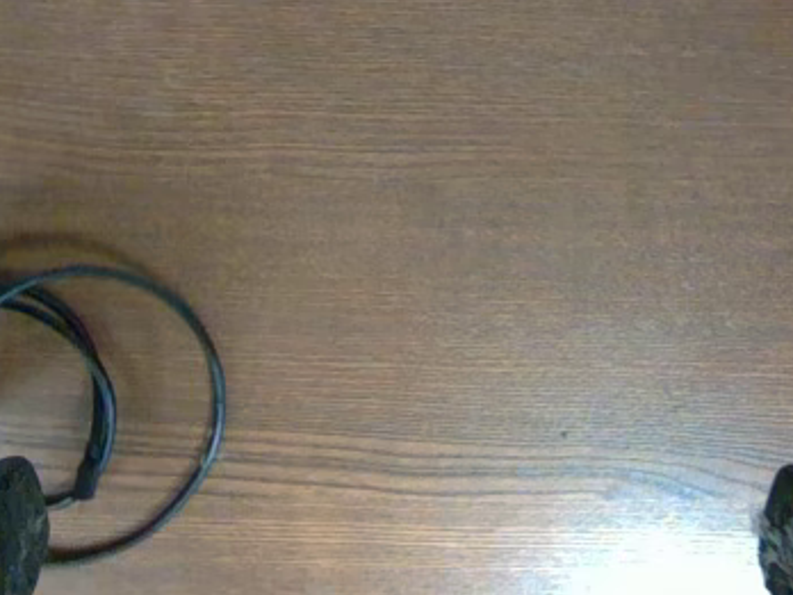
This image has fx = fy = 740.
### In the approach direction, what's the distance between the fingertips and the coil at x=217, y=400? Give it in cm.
25.4 cm

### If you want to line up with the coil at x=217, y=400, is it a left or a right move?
left

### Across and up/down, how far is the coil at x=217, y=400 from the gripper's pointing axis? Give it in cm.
left by 10.0 cm, down by 16.9 cm

